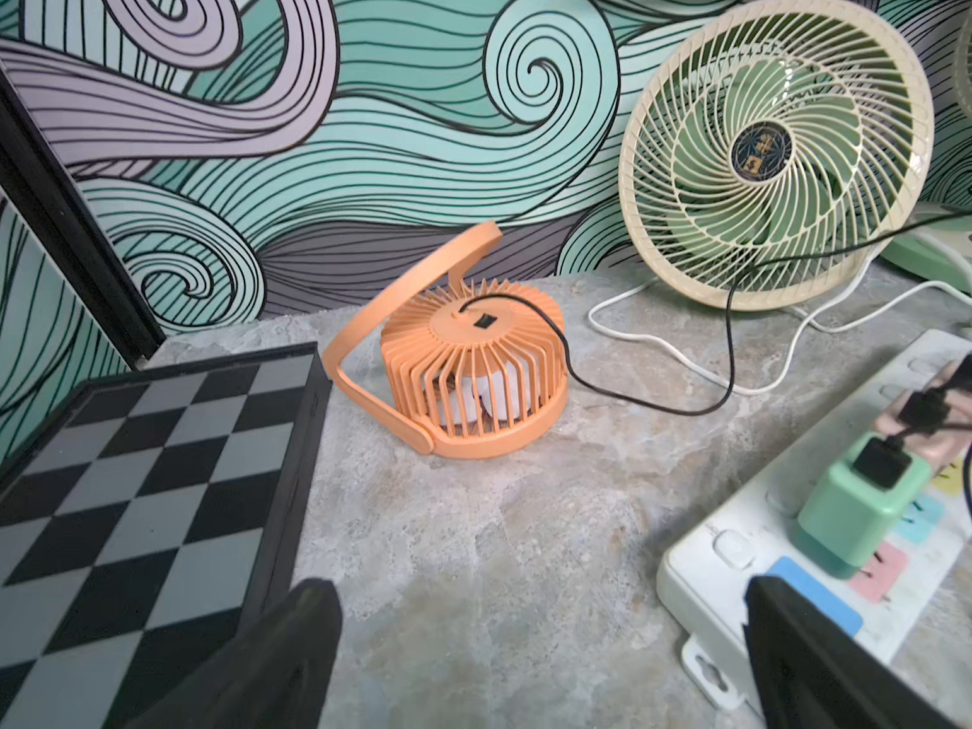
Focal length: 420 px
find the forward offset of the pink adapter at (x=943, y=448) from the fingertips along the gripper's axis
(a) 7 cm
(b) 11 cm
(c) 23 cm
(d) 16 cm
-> a
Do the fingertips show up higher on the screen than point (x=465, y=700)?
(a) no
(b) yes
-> b
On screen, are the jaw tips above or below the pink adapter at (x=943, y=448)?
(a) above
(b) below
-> b
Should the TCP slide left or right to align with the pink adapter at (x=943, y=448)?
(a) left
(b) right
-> b
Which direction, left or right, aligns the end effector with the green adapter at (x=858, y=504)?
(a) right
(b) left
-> a
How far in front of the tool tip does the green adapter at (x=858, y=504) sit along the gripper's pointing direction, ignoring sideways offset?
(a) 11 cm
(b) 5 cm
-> b
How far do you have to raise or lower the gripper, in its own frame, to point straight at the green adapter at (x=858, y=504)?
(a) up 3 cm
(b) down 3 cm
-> b
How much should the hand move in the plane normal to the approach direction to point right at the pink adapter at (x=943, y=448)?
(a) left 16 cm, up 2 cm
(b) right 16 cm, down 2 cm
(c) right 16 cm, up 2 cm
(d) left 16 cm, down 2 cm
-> b
